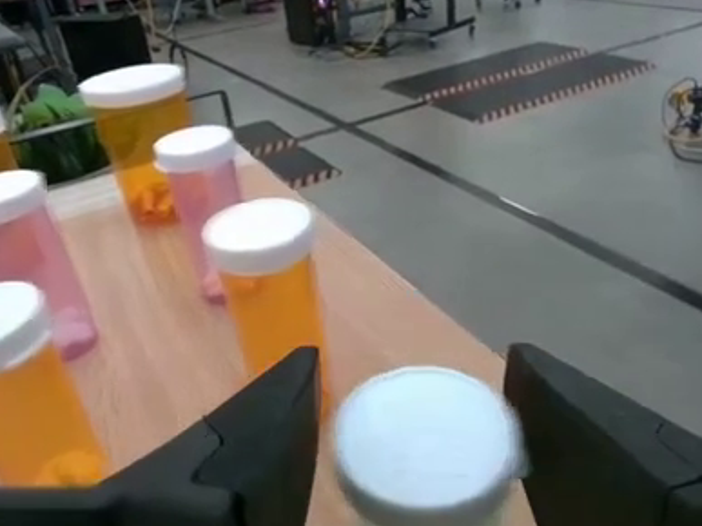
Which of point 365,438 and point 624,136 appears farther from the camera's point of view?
point 624,136

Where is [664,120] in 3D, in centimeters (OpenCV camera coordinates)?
(149.1, -67.6, 275.8)

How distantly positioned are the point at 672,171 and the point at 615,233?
1.880 ft

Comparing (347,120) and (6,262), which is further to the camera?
(347,120)

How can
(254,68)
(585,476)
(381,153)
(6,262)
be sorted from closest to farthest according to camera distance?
(585,476), (6,262), (381,153), (254,68)

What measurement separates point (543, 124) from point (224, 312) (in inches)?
115.03

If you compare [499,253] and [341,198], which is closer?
[499,253]

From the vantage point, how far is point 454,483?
0.077m

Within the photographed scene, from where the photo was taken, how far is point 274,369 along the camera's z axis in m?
0.093

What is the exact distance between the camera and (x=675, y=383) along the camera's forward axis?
1420 mm

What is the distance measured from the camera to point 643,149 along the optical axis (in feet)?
8.288

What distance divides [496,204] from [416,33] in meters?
2.413

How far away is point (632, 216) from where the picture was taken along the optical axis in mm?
2084

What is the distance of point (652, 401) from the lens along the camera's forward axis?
1379mm

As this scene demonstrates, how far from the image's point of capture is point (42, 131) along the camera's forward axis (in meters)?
0.408

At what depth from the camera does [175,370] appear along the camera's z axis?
0.194m

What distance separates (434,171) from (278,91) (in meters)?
1.626

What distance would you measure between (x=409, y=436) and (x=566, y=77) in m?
3.678

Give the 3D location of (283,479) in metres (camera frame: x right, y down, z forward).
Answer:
(-0.009, 0.028, 0.077)

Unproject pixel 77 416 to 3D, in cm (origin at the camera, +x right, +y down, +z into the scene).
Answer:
(-6.6, 3.7, 14.2)

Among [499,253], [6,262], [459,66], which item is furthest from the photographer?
[459,66]

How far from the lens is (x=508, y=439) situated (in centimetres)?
8.6

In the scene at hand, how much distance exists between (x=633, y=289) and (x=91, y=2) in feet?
16.815
